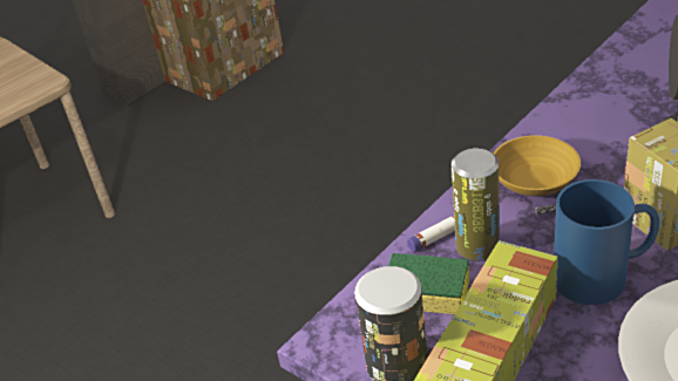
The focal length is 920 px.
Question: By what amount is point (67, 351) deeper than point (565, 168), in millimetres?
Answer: 1170

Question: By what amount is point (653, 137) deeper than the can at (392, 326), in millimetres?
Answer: 149

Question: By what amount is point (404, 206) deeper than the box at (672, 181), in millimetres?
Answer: 1625

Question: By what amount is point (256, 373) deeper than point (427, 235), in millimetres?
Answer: 1108

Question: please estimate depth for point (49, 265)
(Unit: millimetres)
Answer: 2621

